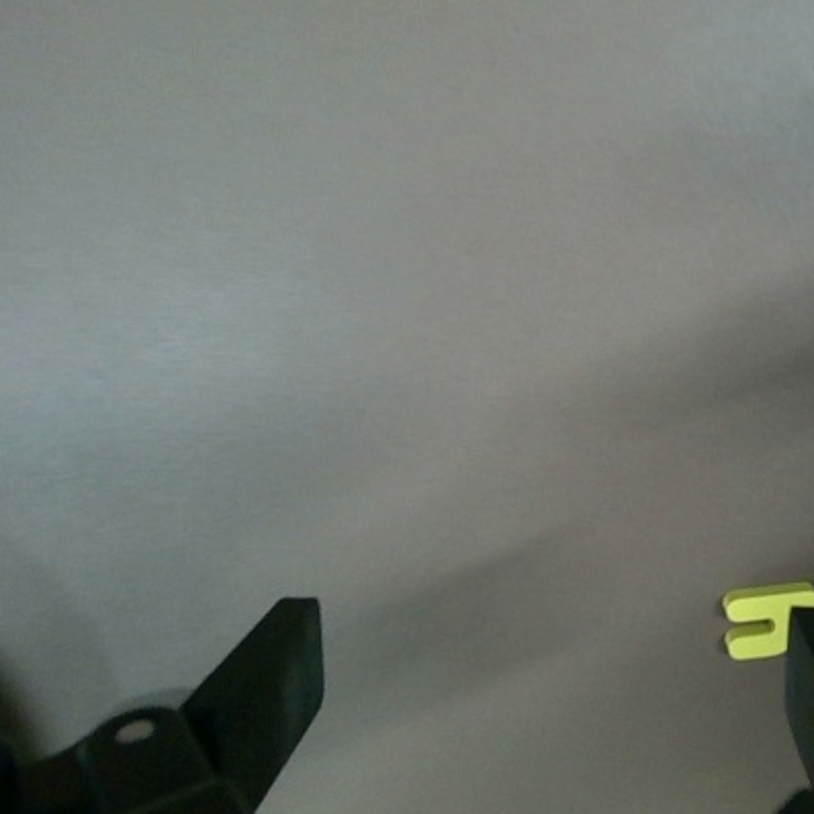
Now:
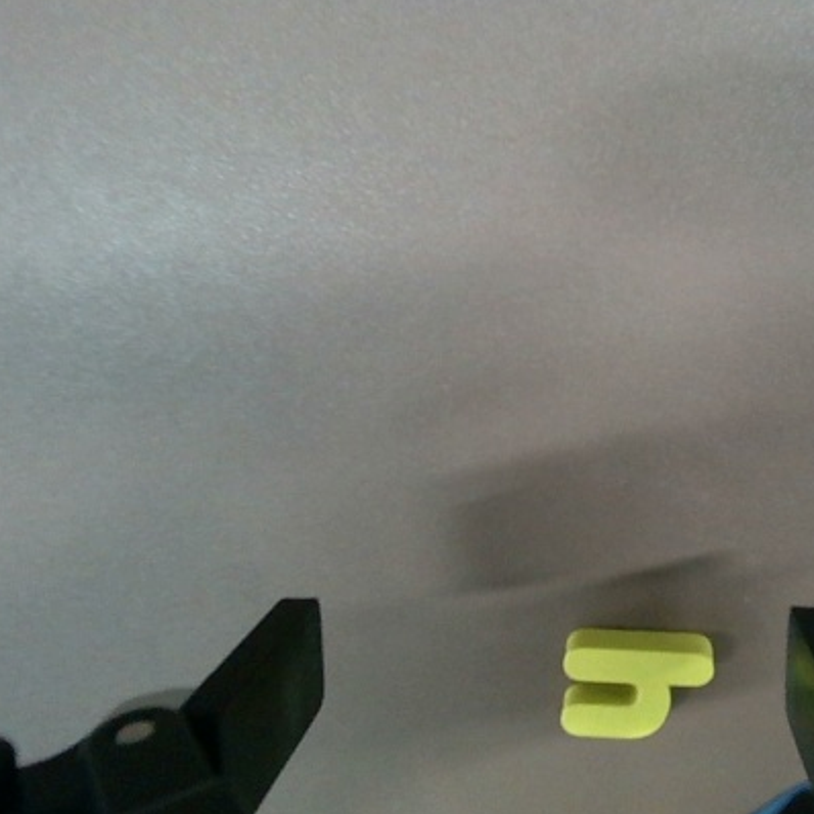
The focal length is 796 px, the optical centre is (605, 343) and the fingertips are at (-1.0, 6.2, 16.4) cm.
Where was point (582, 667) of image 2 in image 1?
[740, 613]
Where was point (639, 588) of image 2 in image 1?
[755, 558]
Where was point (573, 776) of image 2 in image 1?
[734, 689]
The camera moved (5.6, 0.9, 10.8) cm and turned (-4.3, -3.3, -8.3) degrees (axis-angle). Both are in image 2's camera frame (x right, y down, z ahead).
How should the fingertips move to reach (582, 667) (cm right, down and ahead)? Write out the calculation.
In image 1: (740, 613)
Lens distortion: small
Without the rotation = (740, 613) rotated by (4.3, 3.3, 8.3) degrees = (748, 570)
Shift in x = 748 − 582 = 166 px
Pixels from centre = 748 − 605 = 143 px
Depth = (focal length × move right − pixels from centre × move ahead) ÷ shift = (796 × 5.6 − 143 × 10.8) ÷ 166 = (4457.6 − 1544.4) ÷ 166 = 2913.2 ÷ 166 = 17.5 cm
Right of the camera = (x − centre x) × depth ÷ focal length = (582 − 605) × 17.5 ÷ 796 = -0.5 cm
Down from the camera = (y − centre y) × depth ÷ focal length = (667 − 343) × 17.5 ÷ 796 = 7.1 cm
From the fingertips = (right, down, depth) − fingertips = (-0.5, 7.1, 17.5) − (-1.0, 6.2, 16.4) = (0.5, 0.9, 1.1) cm
Between the fingers? maybe
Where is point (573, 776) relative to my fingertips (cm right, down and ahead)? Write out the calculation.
In image 1: (734, 689)
Lens distortion: small
Without the rotation = (734, 689) rotated by (4.3, 3.3, 8.3) degrees = (731, 641)
Shift in x = 731 − 573 = 158 px
Pixels from centre = 731 − 605 = 126 px
Depth = (focal length × move right − pixels from centre × move ahead) ÷ shift = (796 × 5.6 − 126 × 10.8) ÷ 158 = (4457.6 − 1360.8) ÷ 158 = 3096.8 ÷ 158 = 19.6 cm
Right of the camera = (x − centre x) × depth ÷ focal length = (573 − 605) × 19.6 ÷ 796 = -0.8 cm
Down from the camera = (y − centre y) × depth ÷ focal length = (776 − 343) × 19.6 ÷ 796 = 10.7 cm
From the fingertips = (right, down, depth) − fingertips = (-0.8, 10.7, 19.6) − (-1.0, 6.2, 16.4) = (0.2, 4.5, 3.2) cm
Between the fingers? no
